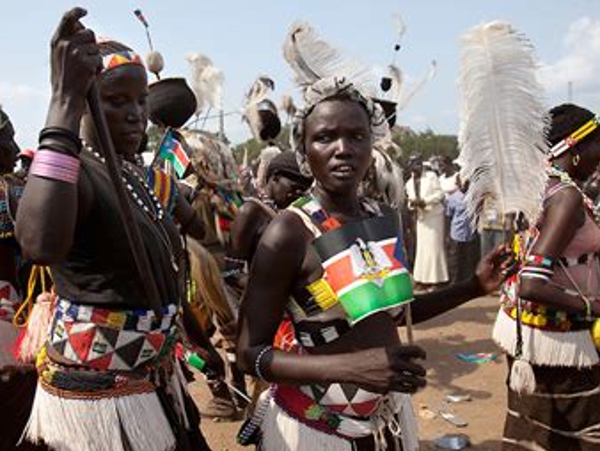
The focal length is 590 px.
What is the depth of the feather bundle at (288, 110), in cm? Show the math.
Edges: (282, 95), (293, 121)
Real size ~ 31.6 cm
Size in pixels = sqrt((293 - 282)**2 + (121 - 95)**2) = 28 px
Depth = focal length * real size / size in pixels = 590 * 31.6 / 28 = 665.9 cm
